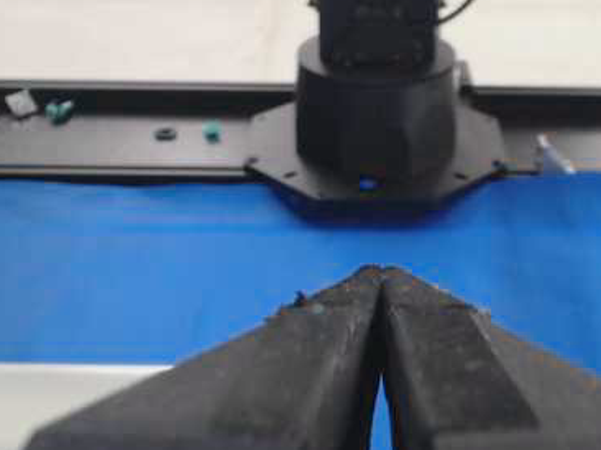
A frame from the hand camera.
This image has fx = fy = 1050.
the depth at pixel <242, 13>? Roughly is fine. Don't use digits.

Three hundred forty-seven centimetres.

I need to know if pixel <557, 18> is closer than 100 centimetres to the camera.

No.

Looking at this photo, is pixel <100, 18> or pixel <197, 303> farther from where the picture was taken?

Pixel <100, 18>.

